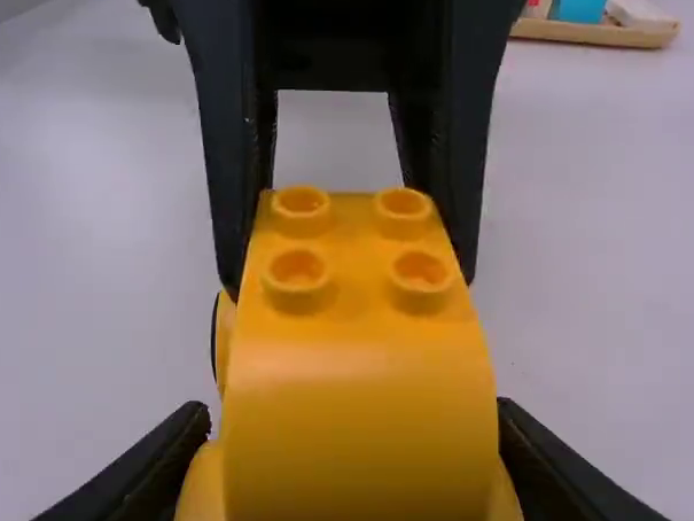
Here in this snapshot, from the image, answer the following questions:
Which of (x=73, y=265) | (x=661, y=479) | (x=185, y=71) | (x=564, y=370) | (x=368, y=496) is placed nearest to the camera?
(x=368, y=496)

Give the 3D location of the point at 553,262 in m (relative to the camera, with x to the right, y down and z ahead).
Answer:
(0.076, 0.001, 0.164)

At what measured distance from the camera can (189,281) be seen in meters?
0.151

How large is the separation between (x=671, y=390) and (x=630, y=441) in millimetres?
24

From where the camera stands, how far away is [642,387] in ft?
0.415

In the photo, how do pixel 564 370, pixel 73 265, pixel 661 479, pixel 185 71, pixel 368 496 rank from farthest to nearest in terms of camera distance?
pixel 185 71, pixel 73 265, pixel 564 370, pixel 661 479, pixel 368 496

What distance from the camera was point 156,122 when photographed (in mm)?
232

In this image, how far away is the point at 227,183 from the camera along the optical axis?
7.3 cm

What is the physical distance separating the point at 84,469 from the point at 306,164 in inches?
5.68

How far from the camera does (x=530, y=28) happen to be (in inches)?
13.28

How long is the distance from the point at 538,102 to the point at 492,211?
123 millimetres

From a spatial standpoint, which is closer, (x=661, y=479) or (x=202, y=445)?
(x=202, y=445)

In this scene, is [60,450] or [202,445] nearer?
[202,445]

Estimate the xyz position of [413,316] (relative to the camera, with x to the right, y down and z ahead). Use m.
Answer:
(0.009, 0.008, 0.062)

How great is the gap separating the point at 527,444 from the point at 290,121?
0.667ft

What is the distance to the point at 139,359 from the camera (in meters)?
0.128

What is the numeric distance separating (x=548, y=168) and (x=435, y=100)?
0.154 meters

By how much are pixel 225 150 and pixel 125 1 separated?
41.8cm

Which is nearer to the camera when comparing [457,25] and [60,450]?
[457,25]

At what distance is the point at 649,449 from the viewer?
11.3 cm

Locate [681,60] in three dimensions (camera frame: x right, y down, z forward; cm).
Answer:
(25.1, -15.0, 33.1)

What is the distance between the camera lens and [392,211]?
0.077m

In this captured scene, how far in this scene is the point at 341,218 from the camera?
0.077m
